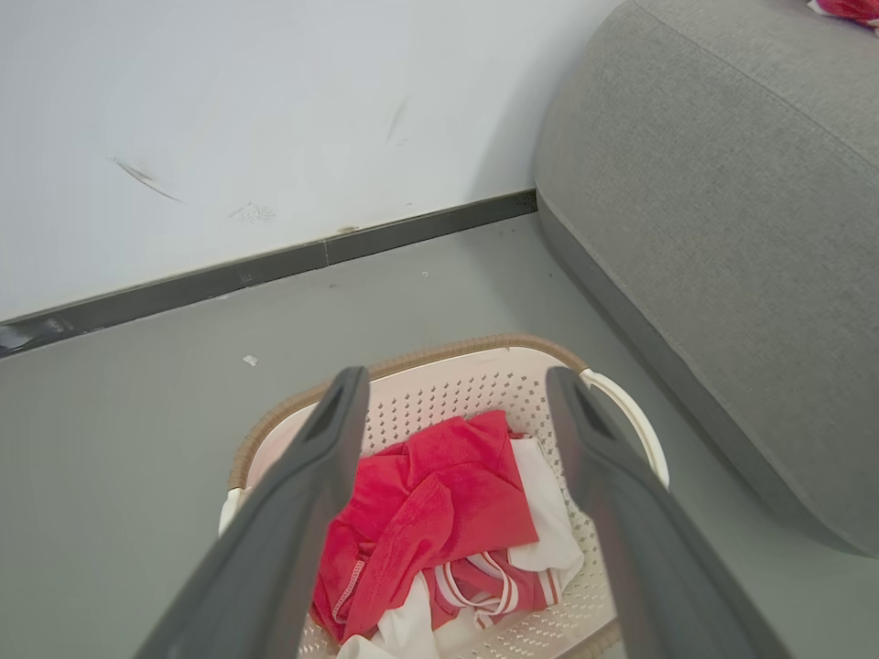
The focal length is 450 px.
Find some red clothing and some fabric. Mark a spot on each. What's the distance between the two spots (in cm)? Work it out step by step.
Red clothing: pixel (437, 511), depth ≈ 38.3 cm
Fabric: pixel (799, 195), depth ≈ 32.0 cm
Gap across the image ≈ 36.8 cm
Depth gap = 38.3 - 32.0 = 6.3 cm
Straight-line distance = sqrt(gap across the image^2 + depth gap^2) = sqrt(36.8^2 + 6.3^2) = 37.3 cm
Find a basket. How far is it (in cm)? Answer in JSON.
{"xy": [465, 378], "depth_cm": 40.0}
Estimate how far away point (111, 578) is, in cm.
35.9
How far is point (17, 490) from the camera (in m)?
0.38
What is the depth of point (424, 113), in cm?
49.4
